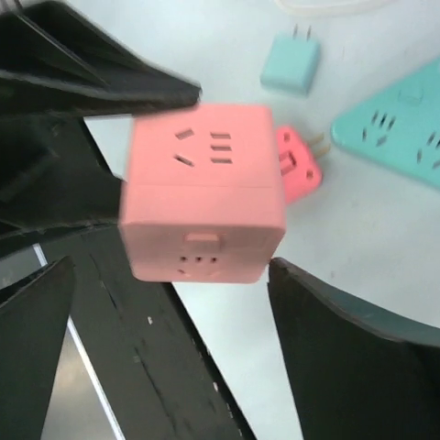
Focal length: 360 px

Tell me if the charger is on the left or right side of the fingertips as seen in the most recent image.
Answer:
right
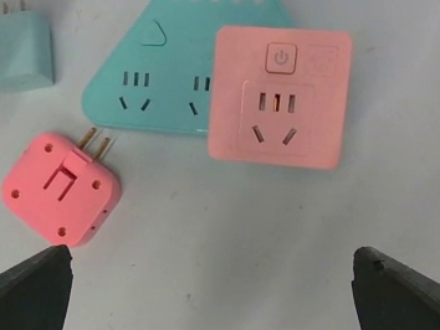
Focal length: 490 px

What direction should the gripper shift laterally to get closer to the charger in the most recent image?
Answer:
left
